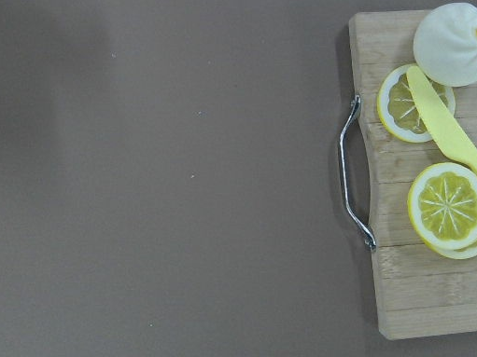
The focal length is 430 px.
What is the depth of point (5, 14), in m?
0.330
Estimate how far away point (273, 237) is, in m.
0.321
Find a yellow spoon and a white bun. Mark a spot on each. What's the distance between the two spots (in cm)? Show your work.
Yellow spoon: at (463, 152), depth ≈ 31.0 cm
White bun: at (457, 42), depth ≈ 29.1 cm
Gap across the image ≈ 7.6 cm
Depth gap = 31.0 - 29.1 = 1.9 cm
Total distance = √(gap across the image² + depth gap²) = √(7.6² + 1.9²) = 7.8 cm
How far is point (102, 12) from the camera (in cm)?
33.4
